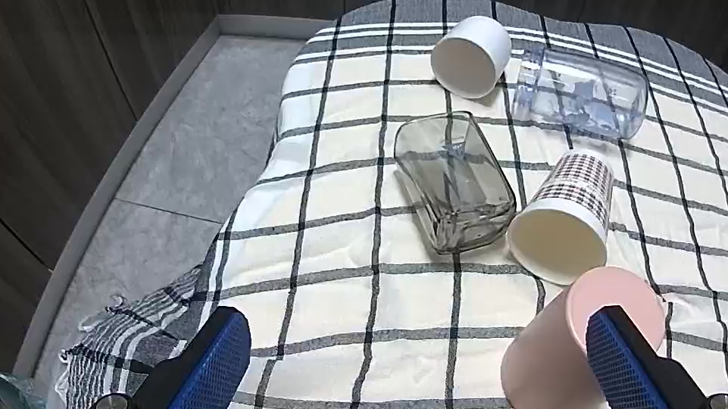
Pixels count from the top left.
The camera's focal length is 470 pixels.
Making a collage where they overlap and the real depth order is kept, which of the pink cup at x=551, y=387 or the white cup at x=471, y=55 goes in front?
(A) the pink cup (B) the white cup
A

If the camera moved only as far as the pink cup at x=551, y=387 is away, would it still fall short of the white cup at x=471, y=55?
(A) yes (B) no
A

If you swept your eyes down from the top edge of the picture, which of the pink cup at x=551, y=387 or the white cup at x=471, y=55 would you come to first?
(A) the pink cup (B) the white cup
B

